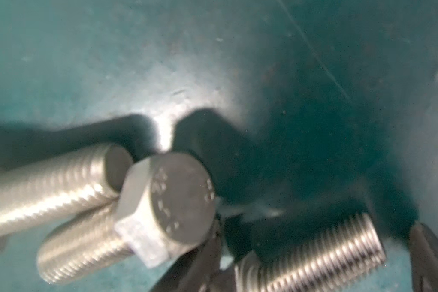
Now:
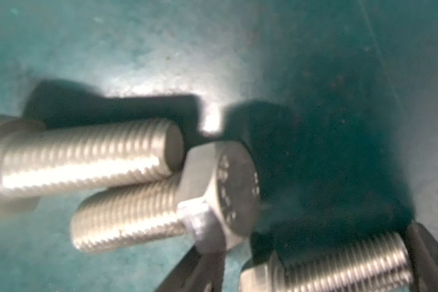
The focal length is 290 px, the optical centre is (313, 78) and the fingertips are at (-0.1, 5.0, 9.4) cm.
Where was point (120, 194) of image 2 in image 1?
[77, 222]
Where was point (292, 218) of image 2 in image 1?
[261, 217]
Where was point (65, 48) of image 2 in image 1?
[3, 93]
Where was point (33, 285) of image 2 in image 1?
out of view
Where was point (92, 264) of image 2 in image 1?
out of view
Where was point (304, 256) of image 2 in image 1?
[279, 252]
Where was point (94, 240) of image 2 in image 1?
[59, 271]
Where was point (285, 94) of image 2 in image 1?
[221, 95]
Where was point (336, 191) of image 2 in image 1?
[295, 182]
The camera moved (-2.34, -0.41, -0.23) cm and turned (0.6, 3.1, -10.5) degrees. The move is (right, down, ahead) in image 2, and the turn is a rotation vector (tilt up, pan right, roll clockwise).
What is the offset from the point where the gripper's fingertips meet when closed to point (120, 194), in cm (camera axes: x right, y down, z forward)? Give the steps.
Match in image 1: (77, 222)
Lens distortion: small
Corrected for the turn = (77, 222) rotated by (-0.6, -3.1, 10.5) degrees = (24, 184)
Disparity in x = 24 − 120 = -96 px
Pixels from centre = 24 − 313 = -289 px
Depth = (focal length × move right − pixels from centre × move ahead) / disparity = (290 × (-2.34) − (-289) × (-0.23)) / (-96) = (-678.6 − 66.47) / (-96) = -745.07 / (-96) = 7.8 cm
Right of the camera ≈ -5.2 cm
Down from the camera ≈ 2.9 cm
Offset = (right, down, depth) − fingertips = (-5.2, 2.9, 7.8) − (-0.1, 5.0, 9.4) = (-5.1, -2.1, -1.6) cm
Between the fingers? no
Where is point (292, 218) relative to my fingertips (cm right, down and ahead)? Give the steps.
Match in image 1: (261, 217)
Lens distortion: small
Corrected for the turn = (261, 217) rotated by (-0.6, -3.1, 10.5) degrees = (219, 209)
Disparity in x = 219 − 292 = -73 px
Pixels from centre = 219 − 313 = -94 px
Depth = (focal length × move right − pixels from centre × move ahead) / disparity = (290 × (-2.34) − (-94) × (-0.23)) / (-73) = (-678.6 − 21.62) / (-73) = -700.22 / (-73) = 9.6 cm
Right of the camera ≈ -0.7 cm
Down from the camera ≈ 4.4 cm
Offset = (right, down, depth) − fingertips = (-0.7, 4.4, 9.6) − (-0.1, 5.0, 9.4) = (-0.6, -0.6, 0.2) cm
Between the fingers? yes
